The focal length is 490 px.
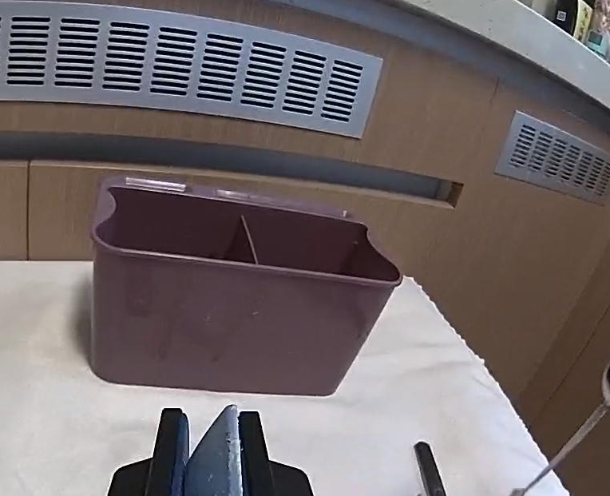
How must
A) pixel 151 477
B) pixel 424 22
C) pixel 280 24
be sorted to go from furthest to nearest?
pixel 424 22, pixel 280 24, pixel 151 477

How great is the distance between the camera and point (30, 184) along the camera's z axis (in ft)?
1.162

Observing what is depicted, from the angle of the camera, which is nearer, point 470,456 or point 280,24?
point 470,456

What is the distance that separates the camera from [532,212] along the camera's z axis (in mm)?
611

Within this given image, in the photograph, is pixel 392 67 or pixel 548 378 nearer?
pixel 392 67

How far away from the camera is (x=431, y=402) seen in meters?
0.364

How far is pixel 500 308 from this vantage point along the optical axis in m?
0.689

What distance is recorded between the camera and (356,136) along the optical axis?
1.485 feet

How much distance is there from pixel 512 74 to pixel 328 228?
31.3 cm

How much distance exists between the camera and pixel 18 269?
0.361 metres

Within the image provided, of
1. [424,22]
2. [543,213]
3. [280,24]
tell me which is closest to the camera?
[280,24]

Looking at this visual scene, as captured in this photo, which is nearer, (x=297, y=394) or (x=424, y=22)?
(x=297, y=394)

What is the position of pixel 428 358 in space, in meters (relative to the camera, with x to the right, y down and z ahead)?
(0.109, 0.092, 0.408)

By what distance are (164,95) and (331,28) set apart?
15.2 centimetres

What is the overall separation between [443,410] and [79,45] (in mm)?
390

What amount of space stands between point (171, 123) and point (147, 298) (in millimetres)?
177

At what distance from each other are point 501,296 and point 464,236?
156 mm

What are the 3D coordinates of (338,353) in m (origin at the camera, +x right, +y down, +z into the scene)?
(0.024, 0.069, 0.322)

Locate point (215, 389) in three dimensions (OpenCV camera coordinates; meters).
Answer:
(-0.058, 0.093, 0.312)

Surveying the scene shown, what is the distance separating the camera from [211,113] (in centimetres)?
38.8

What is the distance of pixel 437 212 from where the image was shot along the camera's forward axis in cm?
54.0

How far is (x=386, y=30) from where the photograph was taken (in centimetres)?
41.1

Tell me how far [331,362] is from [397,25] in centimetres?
29.9
